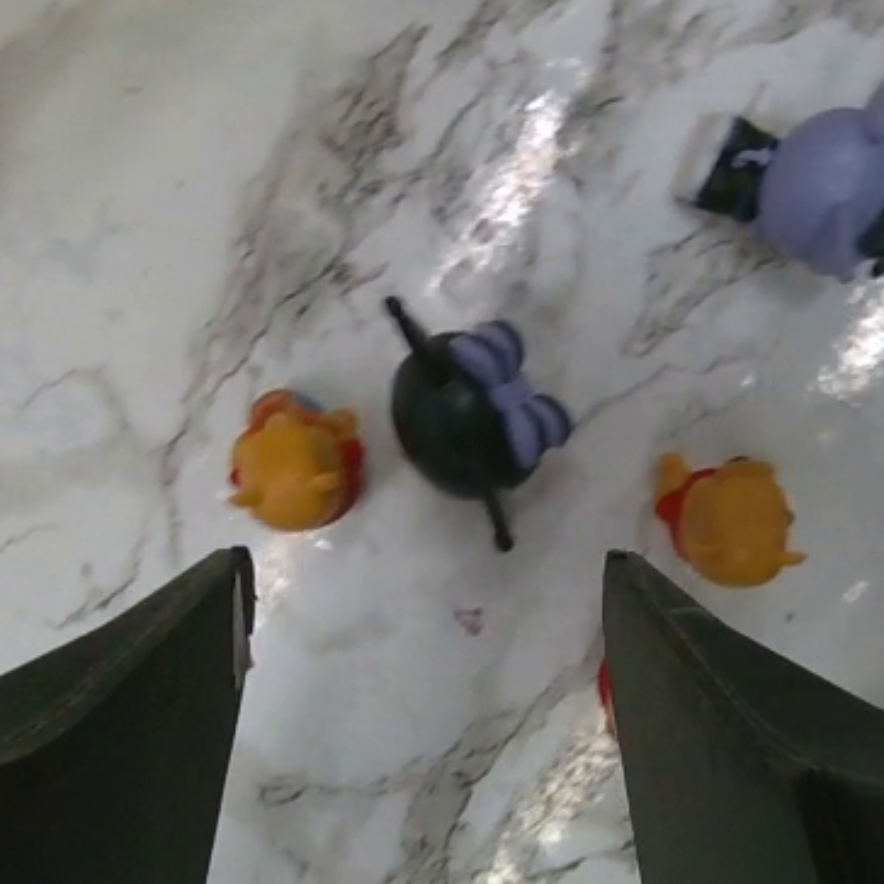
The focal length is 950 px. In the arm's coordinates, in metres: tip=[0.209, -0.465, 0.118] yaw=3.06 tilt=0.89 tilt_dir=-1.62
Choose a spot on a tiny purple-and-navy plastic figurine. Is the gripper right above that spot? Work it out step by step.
Tiny purple-and-navy plastic figurine: at (472, 423)
Going straight down, the gripper lands at: (458, 530)
Error right in the picture ≈ 0.006 m
Error up in the picture ≈ 0.026 m
Picture right, in the arm's axes = (cos(yaw), sin(yaw)) = (cos(3.06), sin(3.06)) = (-0.997, 0.082)
Picture up, in the arm's axes = (-sin(yaw), cos(yaw)) = (-0.082, -0.997)
Move = error right * picture right + error up * picture up = 0.006 * (-0.997, 0.082) + 0.026 * (-0.082, -0.997) = (-0.008, -0.025) m
New position = tip + move = (0.209, -0.465) + (-0.008, -0.025) = (0.201, -0.490) m
Distance to move = sqrt((-0.008)^2 + (-0.025)^2) = 0.026 m
Lined up (within 0.02 m)? 0.026 >= 0.02, so no
